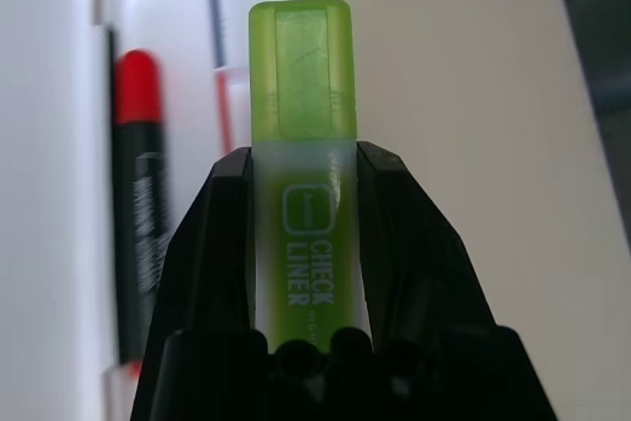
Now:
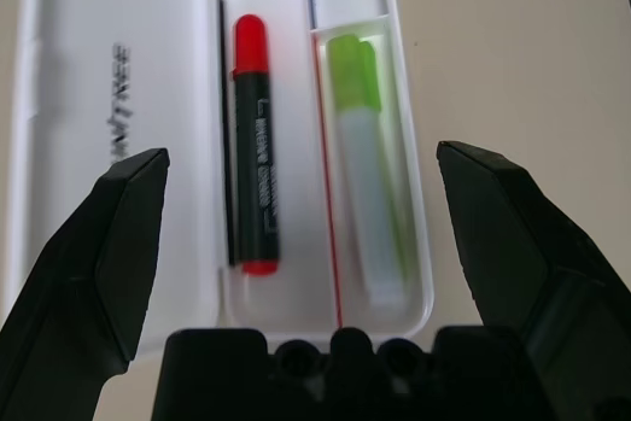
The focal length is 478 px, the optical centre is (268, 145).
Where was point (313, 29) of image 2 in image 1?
[218, 67]
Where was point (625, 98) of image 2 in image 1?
[576, 148]
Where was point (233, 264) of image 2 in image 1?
[123, 364]
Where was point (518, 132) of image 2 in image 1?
[459, 189]
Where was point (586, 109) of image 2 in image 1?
[535, 160]
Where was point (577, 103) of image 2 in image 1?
[524, 153]
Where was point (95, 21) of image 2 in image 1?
out of view
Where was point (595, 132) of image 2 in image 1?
[545, 188]
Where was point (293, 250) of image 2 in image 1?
hidden
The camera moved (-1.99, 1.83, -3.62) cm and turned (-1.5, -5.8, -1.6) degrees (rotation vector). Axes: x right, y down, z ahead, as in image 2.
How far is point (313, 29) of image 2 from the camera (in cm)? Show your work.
Same point in image 1: (218, 67)
Lens distortion: small
Corrected for the turn = (218, 67) rotated by (1.5, 5.8, 1.6) degrees = (269, 54)
Disparity in x = 269 - 313 = -44 px
Pixels from centre = 269 - 268 = 1 px
Depth = (focal length * move right - pixels from centre * move ahead) / disparity = (478 * (-1.99) - 1 * (-3.62)) / (-44) = (-951.22 - (-3.62)) / (-44) = -947.6 / (-44) = 21.5 cm
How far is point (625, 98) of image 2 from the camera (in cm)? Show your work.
Same point in image 1: (576, 148)
Lens distortion: small
Corrected for the turn = (576, 148) rotated by (1.5, 5.8, 1.6) degrees = (649, 145)
Disparity in y = 145 - 98 = 47 px
Pixels from centre = 145 - 145 = 0 px
Depth = (focal length * move down - pixels from centre * move ahead) / disparity = (478 * 1.83 - 0 * (-3.62)) / 47 = (874.74 - 0) / 47 = 874.74 / 47 = 18.6 cm
